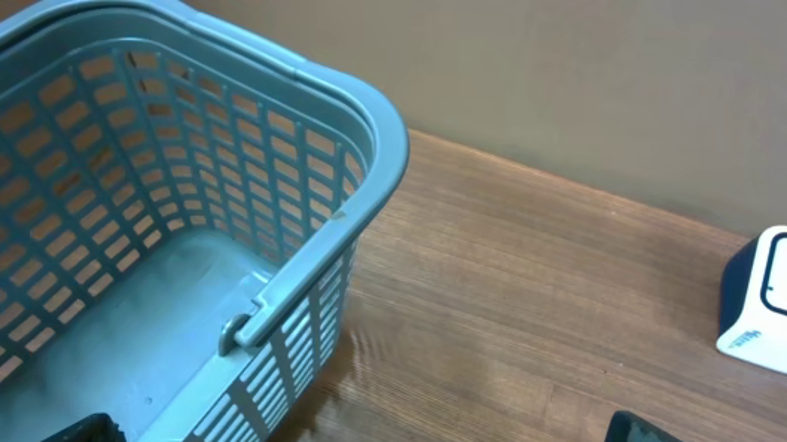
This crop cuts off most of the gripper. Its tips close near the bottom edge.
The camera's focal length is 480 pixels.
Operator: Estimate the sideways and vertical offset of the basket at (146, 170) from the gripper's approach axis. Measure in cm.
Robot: 20.7 centimetres left, 4.5 centimetres down
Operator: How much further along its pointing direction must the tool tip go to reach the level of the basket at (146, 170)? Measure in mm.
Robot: 382 millimetres
